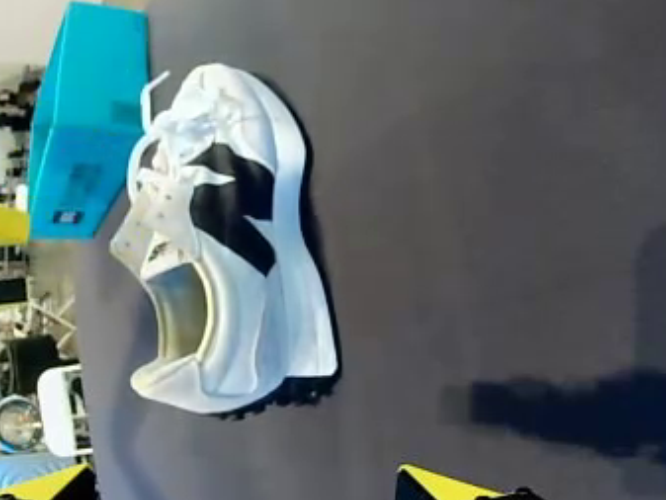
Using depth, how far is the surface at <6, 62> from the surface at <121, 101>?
Going straight from the surface at <6, 62> to the surface at <121, 101> covers 234.2 inches.
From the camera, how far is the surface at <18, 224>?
The estimated depth of the surface at <18, 224> from the camera is 7.3 inches.
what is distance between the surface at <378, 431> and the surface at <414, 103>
distance from the surface at <378, 431> to the surface at <414, 103> is roughly 7.9 inches
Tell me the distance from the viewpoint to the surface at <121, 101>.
Seen from the camera, the surface at <121, 101> lies at a depth of 19.6 inches.
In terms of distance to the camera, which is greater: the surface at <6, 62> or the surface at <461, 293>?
Of the two, the surface at <6, 62> and the surface at <461, 293>, the farther is the surface at <6, 62>.
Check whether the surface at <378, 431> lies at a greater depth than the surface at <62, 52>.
no
